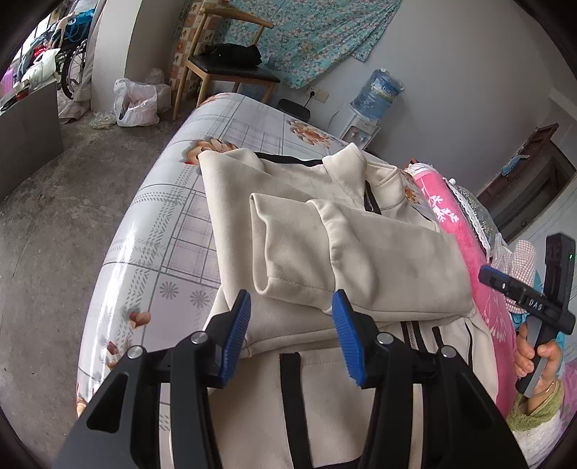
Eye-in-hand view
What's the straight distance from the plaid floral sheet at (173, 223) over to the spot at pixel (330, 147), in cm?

about 37 cm

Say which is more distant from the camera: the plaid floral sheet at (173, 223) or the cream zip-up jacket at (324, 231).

the cream zip-up jacket

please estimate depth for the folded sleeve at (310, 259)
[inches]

about 7 in

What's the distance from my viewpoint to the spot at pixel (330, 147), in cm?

about 44 cm

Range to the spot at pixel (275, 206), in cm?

about 20 cm

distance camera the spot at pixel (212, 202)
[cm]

about 19 cm

